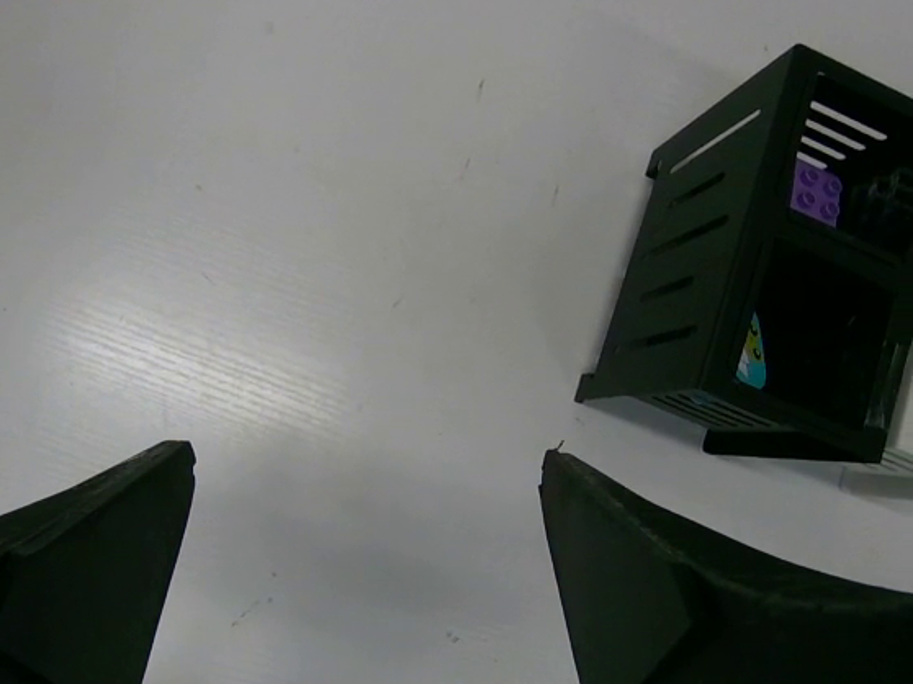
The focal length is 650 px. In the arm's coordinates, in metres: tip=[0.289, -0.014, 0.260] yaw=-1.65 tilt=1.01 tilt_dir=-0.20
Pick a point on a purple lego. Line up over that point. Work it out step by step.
Purple lego: at (817, 187)
Going straight down, the gripper lands at: (303, 460)
Gap right in the picture ≈ 0.289 m
Gap up in the picture ≈ 0.161 m
Picture right, in the arm's axes = (cos(yaw), sin(yaw)) = (cos(-1.65), sin(-1.65)) = (-0.079, -0.997)
Picture up, in the arm's axes = (-sin(yaw), cos(yaw)) = (0.997, -0.079)
Move = gap right × picture right + gap up × picture up = 0.289 × (-0.079, -0.997) + 0.161 × (0.997, -0.079) = (0.138, -0.301) m
Target = tip + move = (0.289, -0.014) + (0.138, -0.301) = (0.427, -0.315) m
Distance to move = √(0.138² + (-0.301)²) = 0.331 m
Lined up before moving (within 0.02 m)? 0.331 ≥ 0.02, so no
